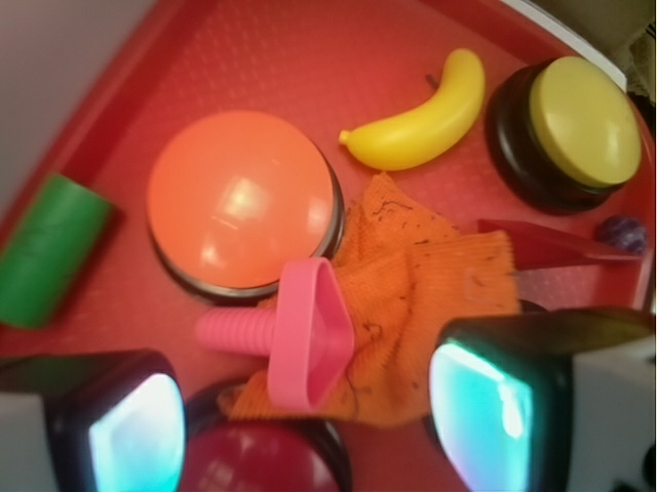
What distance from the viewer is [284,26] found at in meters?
0.181

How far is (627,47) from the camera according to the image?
21.3cm

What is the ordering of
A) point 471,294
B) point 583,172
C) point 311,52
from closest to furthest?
point 471,294
point 583,172
point 311,52

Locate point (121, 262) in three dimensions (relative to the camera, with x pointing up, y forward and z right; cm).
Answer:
(-0.6, 15.6, -8.9)

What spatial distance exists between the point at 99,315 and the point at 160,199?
6.8cm

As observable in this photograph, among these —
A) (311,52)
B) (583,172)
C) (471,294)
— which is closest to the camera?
(471,294)

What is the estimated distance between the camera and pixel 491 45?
0.640ft

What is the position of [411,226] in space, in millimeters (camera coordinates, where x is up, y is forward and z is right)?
(12, 164, 48)

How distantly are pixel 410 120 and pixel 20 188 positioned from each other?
18.8 cm

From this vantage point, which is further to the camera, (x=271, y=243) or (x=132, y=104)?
(x=132, y=104)

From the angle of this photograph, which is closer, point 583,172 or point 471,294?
point 471,294

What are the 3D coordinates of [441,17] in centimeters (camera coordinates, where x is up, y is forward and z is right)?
(14.0, 19.3, 7.8)

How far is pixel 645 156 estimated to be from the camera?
0.190 meters

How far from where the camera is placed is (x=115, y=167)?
16.2cm

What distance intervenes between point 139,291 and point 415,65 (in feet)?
0.618

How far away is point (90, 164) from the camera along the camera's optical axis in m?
0.159

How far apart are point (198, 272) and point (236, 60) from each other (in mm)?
120

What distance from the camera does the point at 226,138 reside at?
0.132 metres

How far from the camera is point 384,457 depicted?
15.5 centimetres

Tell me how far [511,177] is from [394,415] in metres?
0.135

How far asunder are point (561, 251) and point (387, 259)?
6.7 cm

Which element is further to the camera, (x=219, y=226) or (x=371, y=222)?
(x=371, y=222)

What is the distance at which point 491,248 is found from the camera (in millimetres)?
120
